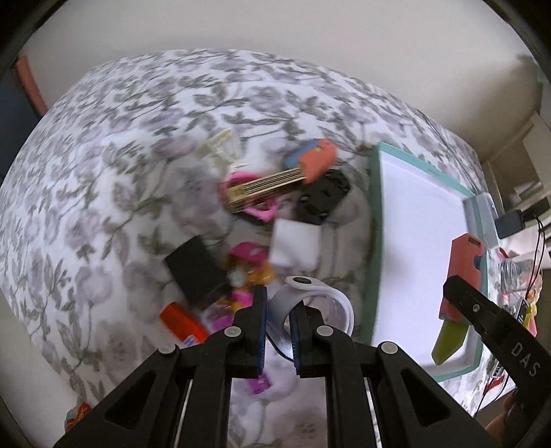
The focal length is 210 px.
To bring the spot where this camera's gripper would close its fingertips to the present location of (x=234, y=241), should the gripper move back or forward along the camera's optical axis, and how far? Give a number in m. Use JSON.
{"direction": "forward", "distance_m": 0.076}

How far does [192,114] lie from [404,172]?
32.8cm

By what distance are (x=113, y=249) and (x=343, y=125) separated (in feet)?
1.16

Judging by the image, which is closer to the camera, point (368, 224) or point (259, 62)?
point (368, 224)

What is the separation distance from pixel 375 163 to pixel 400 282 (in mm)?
150

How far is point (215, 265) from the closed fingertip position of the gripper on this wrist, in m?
0.06

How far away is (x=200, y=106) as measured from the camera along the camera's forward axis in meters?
0.27

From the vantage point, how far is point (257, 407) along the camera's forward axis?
155 mm

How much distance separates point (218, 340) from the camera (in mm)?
67

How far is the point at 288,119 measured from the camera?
0.27 m

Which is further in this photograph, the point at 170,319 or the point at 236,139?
the point at 236,139

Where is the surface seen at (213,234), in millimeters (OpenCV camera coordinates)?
(-62, -2, 207)

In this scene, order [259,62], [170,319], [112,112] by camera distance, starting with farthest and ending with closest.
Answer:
1. [259,62]
2. [112,112]
3. [170,319]

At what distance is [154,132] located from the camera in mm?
243

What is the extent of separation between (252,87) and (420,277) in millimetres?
380

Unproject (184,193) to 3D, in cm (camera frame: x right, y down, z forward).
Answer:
(-10.1, -4.8, 21.7)

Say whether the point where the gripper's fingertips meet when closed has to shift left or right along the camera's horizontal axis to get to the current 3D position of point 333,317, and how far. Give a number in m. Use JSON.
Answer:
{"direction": "right", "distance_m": 0.036}

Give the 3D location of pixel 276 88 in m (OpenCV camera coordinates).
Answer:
(0.003, -0.254, 0.297)

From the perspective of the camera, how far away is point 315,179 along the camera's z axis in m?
0.22

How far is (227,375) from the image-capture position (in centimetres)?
5.5

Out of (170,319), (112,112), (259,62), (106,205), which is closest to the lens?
(170,319)

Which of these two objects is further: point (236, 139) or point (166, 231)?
point (236, 139)

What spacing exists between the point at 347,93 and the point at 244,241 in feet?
1.12

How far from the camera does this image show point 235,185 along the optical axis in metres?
0.22

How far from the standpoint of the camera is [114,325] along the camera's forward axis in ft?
0.53

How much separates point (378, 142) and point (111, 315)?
1.255ft

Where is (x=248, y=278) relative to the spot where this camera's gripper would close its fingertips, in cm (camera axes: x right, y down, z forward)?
(-2.1, -0.1, 3.8)
